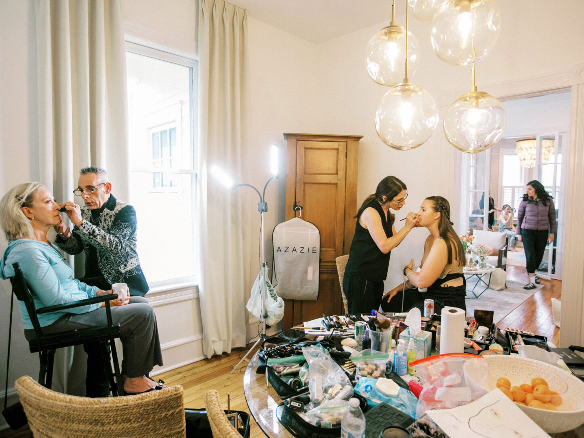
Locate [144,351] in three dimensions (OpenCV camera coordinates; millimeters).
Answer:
(-863, 783, 2064)

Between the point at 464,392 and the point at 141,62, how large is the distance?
3.00 meters

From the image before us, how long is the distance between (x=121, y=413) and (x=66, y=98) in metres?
2.05

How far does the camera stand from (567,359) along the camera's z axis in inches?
55.9

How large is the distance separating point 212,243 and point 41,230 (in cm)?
130

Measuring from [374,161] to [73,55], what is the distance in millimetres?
2561

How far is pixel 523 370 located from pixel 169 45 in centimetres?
304

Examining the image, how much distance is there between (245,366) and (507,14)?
3393 mm

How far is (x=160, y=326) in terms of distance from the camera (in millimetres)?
2816

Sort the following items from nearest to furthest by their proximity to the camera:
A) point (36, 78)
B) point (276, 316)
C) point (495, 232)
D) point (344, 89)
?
point (36, 78) → point (276, 316) → point (344, 89) → point (495, 232)

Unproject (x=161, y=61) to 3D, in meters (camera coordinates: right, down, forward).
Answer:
(-1.06, -1.29, 2.85)

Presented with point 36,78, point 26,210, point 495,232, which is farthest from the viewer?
point 495,232

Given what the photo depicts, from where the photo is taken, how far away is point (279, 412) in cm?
112

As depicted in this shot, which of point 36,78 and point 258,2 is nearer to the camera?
point 36,78

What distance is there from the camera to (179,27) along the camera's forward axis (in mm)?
2807

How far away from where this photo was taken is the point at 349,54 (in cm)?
355

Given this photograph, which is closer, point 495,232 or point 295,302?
point 295,302

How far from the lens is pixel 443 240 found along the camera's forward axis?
2194 mm

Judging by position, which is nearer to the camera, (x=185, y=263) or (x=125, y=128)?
(x=125, y=128)

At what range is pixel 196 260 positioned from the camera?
308 cm

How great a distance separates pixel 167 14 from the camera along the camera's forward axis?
8.94 feet

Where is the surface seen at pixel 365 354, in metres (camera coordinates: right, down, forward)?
(0.30, 0.56, 1.40)

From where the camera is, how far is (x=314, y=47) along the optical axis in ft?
12.6
